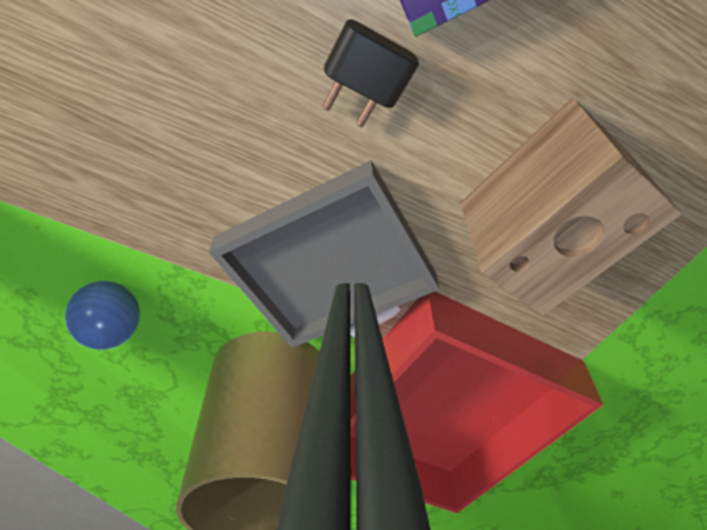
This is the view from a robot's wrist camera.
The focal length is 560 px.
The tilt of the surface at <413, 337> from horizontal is 90 degrees.
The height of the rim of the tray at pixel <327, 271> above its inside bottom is 1 cm.
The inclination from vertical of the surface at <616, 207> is 90 degrees.
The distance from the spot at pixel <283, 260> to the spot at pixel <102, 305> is 11 cm.
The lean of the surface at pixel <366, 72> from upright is 90 degrees.
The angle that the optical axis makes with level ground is 52 degrees.
